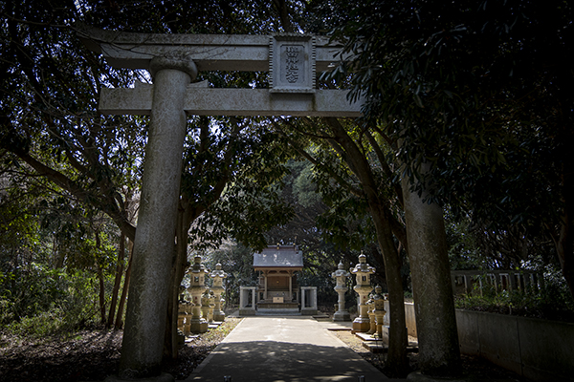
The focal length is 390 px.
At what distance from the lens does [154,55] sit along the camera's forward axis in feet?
15.3

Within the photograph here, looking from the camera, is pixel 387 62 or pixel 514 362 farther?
pixel 514 362

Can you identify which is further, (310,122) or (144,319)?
(310,122)

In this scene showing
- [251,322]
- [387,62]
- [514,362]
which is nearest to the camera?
[387,62]

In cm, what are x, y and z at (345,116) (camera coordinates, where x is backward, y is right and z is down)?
(-483, 73, -93)

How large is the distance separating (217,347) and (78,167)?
5.29 metres

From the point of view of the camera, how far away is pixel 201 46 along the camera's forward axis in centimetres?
471

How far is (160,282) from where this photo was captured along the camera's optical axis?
4113mm

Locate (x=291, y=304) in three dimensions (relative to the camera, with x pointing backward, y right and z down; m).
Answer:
(-21.50, 0.24, 6.28)

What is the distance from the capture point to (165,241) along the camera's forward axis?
13.9 feet

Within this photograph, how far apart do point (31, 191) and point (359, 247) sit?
20.8 feet

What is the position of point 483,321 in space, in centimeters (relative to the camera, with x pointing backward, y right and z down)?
(-722, 366, 243)

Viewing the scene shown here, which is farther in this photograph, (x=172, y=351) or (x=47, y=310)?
(x=47, y=310)

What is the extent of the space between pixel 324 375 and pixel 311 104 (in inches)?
168

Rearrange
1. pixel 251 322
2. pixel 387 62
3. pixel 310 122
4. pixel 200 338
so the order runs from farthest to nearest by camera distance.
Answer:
pixel 251 322 > pixel 200 338 > pixel 310 122 > pixel 387 62

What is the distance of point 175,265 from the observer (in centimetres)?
756

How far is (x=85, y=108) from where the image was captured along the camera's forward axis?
20.1 ft

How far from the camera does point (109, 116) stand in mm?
6102

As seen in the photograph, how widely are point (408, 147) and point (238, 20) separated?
5138 mm

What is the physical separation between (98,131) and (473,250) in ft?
36.6

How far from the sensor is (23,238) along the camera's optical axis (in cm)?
873

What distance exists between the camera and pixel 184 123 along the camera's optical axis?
15.3 ft

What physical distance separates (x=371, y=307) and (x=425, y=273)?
7809 mm
